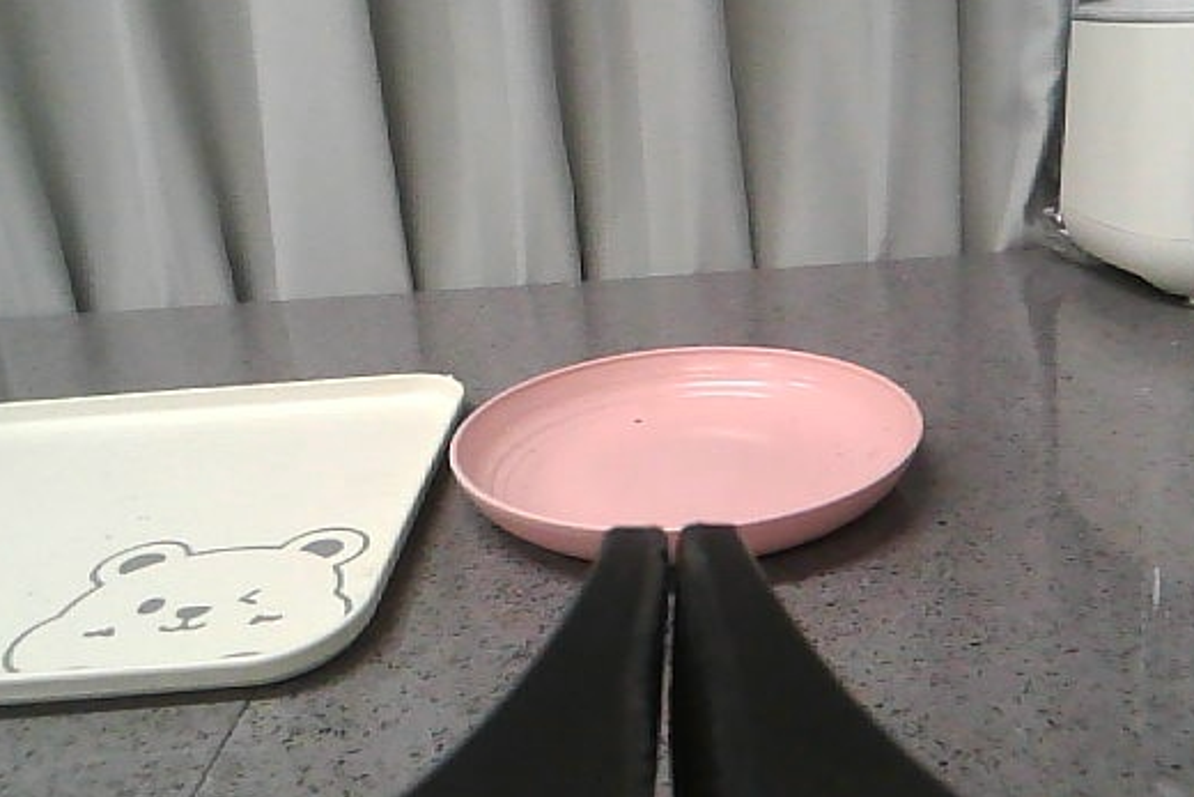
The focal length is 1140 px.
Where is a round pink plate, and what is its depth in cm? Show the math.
Location: (770, 442)
Endpoints: (450, 457), (916, 445)
Apparent span = sqrt((916 - 450)**2 + (457 - 445)**2) = 466 px
Actual span ~ 19.2 cm
Depth = focal length * actual span / apparent span = 1140 * 19.2 / 466 = 47.0 cm
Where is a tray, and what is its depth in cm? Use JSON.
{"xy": [198, 538], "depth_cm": 46.7}
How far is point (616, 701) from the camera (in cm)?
8.2
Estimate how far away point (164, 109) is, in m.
0.814
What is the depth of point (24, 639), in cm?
40.2
